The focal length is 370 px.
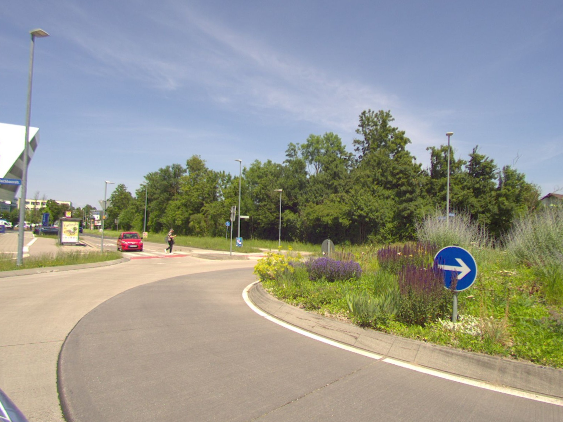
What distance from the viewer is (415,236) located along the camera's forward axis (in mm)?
35757

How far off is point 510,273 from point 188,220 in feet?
220

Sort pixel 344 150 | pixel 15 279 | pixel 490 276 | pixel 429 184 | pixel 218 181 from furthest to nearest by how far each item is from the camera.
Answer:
pixel 218 181, pixel 344 150, pixel 429 184, pixel 15 279, pixel 490 276

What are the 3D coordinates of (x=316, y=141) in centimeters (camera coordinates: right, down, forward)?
(549, -1040, 5678)

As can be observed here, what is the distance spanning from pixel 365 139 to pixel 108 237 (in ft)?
186

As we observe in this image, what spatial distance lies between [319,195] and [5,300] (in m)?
37.0

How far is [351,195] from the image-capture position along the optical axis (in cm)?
4146

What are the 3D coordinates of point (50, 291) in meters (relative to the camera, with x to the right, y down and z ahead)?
(-6.16, 2.08, 9.81)

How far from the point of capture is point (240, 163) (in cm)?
3605

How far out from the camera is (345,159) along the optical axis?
5247cm

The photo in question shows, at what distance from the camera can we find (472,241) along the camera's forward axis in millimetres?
8967

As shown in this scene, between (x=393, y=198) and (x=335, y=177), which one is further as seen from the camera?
(x=335, y=177)

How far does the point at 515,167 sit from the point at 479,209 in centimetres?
486

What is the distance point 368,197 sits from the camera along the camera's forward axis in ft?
120

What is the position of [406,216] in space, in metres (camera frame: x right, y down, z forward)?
(12.05, 0.53, 35.04)

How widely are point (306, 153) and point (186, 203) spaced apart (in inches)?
1030

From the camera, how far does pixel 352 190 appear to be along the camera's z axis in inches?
1585

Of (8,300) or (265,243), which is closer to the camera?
(8,300)

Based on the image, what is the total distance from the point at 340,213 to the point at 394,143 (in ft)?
59.1

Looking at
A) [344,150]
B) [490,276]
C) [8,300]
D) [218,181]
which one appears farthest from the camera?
[218,181]

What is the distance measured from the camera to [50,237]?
183ft

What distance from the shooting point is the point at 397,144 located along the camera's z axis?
4668cm

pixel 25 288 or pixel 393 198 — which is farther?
pixel 393 198
